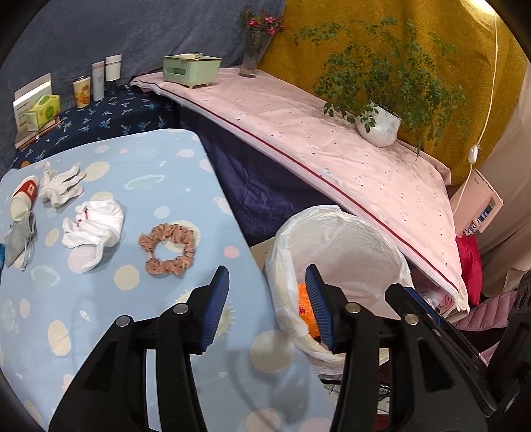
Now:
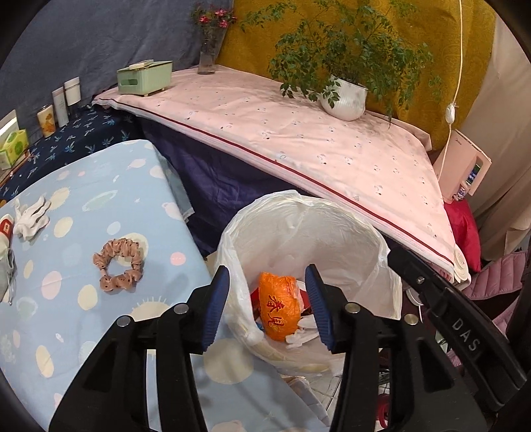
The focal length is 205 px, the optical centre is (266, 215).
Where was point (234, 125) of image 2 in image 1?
[283, 135]
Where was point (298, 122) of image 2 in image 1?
[337, 142]
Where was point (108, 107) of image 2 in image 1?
[149, 91]
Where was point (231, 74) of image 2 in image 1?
[271, 81]
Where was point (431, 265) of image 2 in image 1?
[439, 290]
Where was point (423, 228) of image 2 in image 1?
[437, 256]
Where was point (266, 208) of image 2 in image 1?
[312, 217]
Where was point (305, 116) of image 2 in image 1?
[343, 136]
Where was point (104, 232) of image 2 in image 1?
[150, 214]
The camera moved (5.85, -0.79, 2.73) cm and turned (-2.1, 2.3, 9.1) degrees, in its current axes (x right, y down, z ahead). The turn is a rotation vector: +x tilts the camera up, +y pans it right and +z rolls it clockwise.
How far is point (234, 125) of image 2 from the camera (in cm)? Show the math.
In image 1: (283, 135)
Lens distortion: too large to triangulate
Depth ≈ 39.6 cm
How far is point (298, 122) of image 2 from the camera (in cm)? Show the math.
In image 1: (337, 142)
Lens distortion: too large to triangulate
Depth ≈ 49.7 cm
